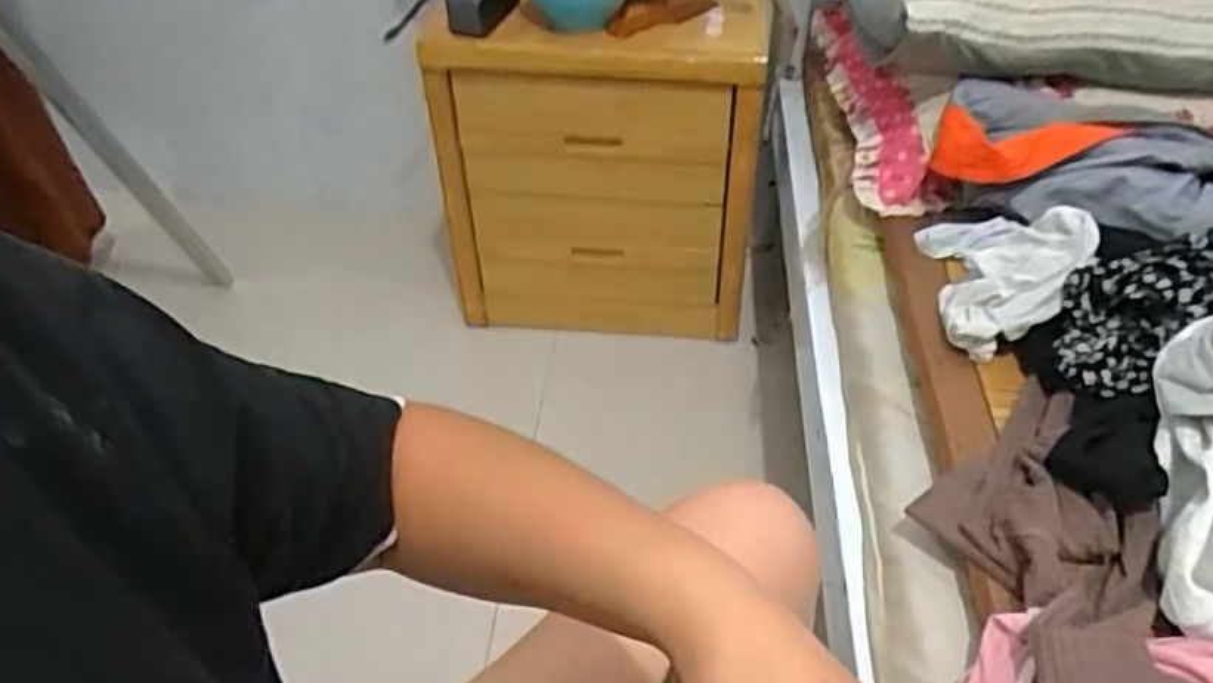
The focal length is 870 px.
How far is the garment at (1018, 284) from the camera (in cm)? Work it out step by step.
Edge pixels: (914, 239), (1100, 239)
Real size ≈ 18.0 cm
Size in the image = 1100 − 914 = 186 px
Distance = focal length × real size ÷ size in the image = 870 × 18.0 ÷ 186 = 84.2 cm
